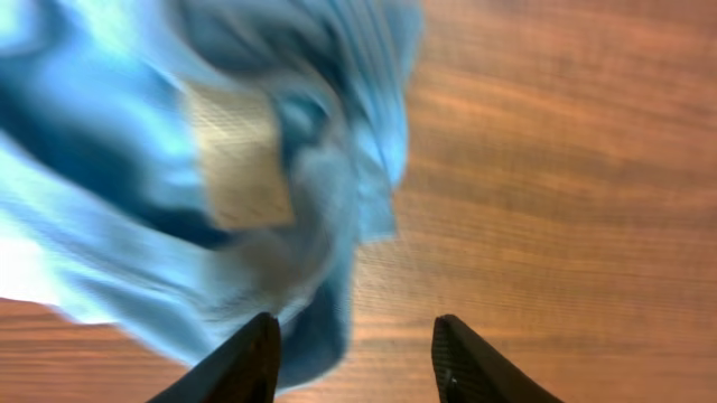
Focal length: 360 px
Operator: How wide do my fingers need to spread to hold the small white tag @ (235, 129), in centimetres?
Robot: Something like 3.6cm.
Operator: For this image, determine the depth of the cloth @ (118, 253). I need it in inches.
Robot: About 6.8in from the camera.
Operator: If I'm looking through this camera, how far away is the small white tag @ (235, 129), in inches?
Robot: Somewhere near 6.2in.
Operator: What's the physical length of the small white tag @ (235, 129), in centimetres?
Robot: It's 6.1cm long.
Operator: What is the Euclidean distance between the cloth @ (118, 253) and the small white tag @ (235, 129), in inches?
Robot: ~3.3in
